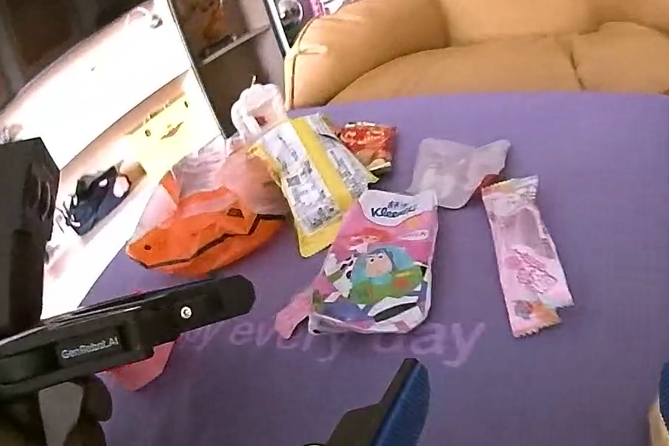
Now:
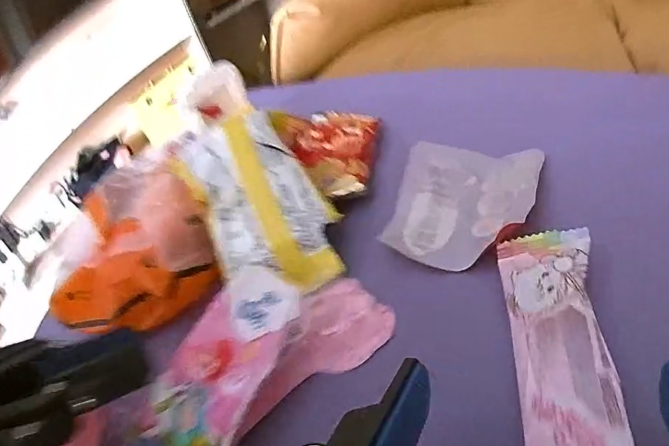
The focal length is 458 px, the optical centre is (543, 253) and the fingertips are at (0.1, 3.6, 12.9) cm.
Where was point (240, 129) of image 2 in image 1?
[303, 124]
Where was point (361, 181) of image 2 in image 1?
[387, 162]
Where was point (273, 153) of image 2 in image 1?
[329, 140]
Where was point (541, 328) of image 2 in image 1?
[508, 222]
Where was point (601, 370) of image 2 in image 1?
[542, 236]
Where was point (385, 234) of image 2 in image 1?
[408, 191]
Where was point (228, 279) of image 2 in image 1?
[297, 221]
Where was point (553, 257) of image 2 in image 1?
[515, 190]
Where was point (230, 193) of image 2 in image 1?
[296, 166]
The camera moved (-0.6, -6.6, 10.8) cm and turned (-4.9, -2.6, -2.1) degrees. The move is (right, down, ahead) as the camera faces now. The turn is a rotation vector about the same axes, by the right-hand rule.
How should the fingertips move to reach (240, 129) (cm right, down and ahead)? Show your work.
Same point in image 1: (303, 124)
Lens distortion: too large to triangulate
Depth by eye ~ 19.2 cm
Right of the camera ~ -15.7 cm
Down from the camera ~ -6.4 cm
From the fingertips = (right, down, depth) - fingertips = (-15.7, -6.4, 19.2) - (0.1, 3.6, 12.9) = (-15.8, -10.0, 6.3) cm
Between the fingers? no
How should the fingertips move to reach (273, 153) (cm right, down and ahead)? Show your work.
Same point in image 1: (329, 140)
Lens distortion: too large to triangulate
Depth by eye ~ 19.7 cm
Right of the camera ~ -13.6 cm
Down from the camera ~ -5.0 cm
From the fingertips = (right, down, depth) - fingertips = (-13.6, -5.0, 19.7) - (0.1, 3.6, 12.9) = (-13.7, -8.6, 6.8) cm
Between the fingers? no
